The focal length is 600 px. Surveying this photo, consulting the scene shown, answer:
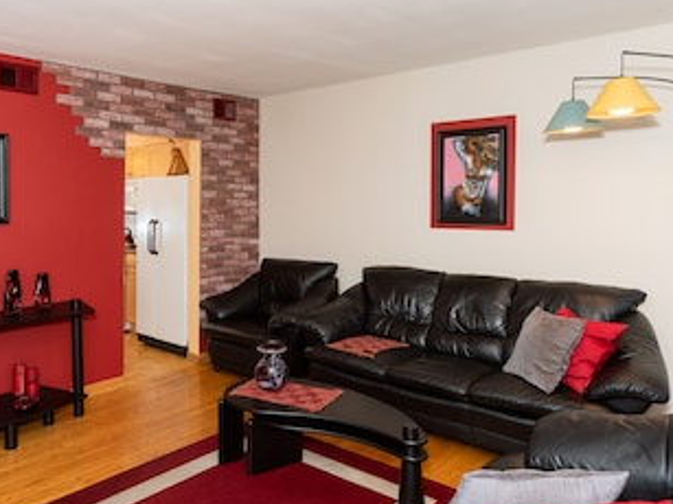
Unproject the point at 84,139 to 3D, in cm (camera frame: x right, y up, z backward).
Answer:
(-190, 85, -422)

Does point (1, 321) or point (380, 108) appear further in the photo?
point (380, 108)

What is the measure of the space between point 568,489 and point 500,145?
315 centimetres

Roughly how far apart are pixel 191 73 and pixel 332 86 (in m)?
1.33

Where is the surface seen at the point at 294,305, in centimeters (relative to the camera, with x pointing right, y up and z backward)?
(-38, -43, -506)

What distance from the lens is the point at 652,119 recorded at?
396cm

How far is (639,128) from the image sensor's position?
401cm

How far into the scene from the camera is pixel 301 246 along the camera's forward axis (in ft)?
18.4

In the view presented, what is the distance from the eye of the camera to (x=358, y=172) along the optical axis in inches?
205

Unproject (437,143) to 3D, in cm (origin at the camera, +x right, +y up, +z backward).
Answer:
(72, 84, -472)

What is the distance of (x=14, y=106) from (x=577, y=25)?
361cm

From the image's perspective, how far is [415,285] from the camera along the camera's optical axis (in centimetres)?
462

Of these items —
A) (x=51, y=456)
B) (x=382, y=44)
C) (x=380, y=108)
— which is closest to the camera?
(x=51, y=456)

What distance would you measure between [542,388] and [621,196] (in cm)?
140

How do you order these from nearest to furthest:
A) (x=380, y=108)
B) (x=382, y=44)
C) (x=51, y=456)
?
(x=51, y=456), (x=382, y=44), (x=380, y=108)

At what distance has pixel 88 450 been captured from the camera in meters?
3.44

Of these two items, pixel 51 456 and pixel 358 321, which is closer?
pixel 51 456

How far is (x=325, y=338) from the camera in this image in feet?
14.2

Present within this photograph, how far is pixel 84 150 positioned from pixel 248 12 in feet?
6.15

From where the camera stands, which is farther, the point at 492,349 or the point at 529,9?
the point at 492,349

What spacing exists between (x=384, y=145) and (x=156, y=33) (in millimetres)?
2197

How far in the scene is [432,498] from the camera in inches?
124

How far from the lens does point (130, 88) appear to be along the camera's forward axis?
453 centimetres
